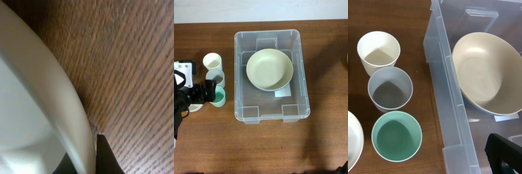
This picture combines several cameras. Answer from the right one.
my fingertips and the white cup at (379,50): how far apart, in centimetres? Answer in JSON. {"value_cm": 28.6}
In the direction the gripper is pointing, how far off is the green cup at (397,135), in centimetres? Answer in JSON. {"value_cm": 17.1}
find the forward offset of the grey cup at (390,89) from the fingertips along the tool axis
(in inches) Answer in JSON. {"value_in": 9.3}
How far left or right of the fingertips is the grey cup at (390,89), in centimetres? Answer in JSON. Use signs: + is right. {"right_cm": -5.0}
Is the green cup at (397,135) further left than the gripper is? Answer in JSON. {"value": true}
